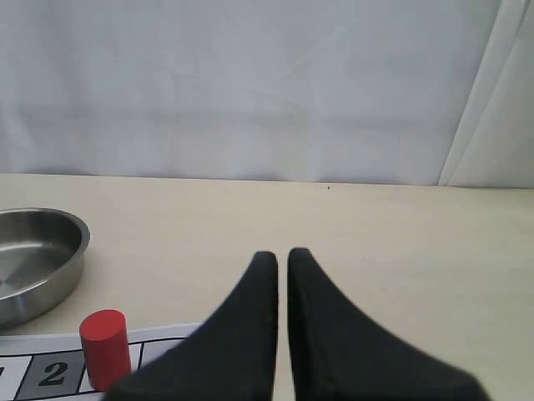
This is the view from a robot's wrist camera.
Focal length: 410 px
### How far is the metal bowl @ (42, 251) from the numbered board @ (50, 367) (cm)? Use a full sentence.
The metal bowl @ (42, 251) and the numbered board @ (50, 367) sit about 18.6 centimetres from each other.

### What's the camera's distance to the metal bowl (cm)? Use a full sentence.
The z-distance from the camera to the metal bowl is 49.8 centimetres.

